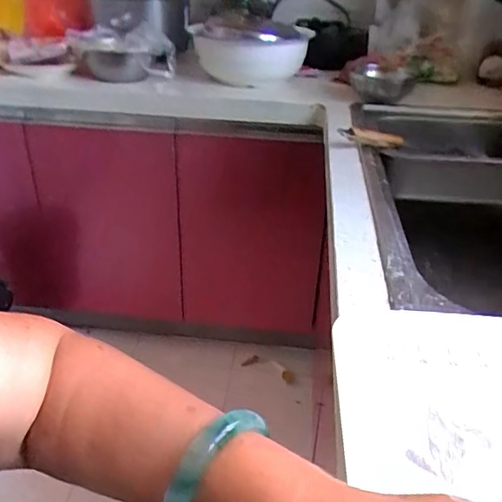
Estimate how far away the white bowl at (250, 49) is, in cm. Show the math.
Edge pixels: (186, 30), (306, 57)
True size: about 25.8 cm
Apparent size = sqrt((306 - 186)^2 + (57 - 30)^2) = 123 px
Focal length: about 520 px
Distance from the camera = focal length * true size / apparent size = 520 * 25.8 / 123 = 109.1 cm
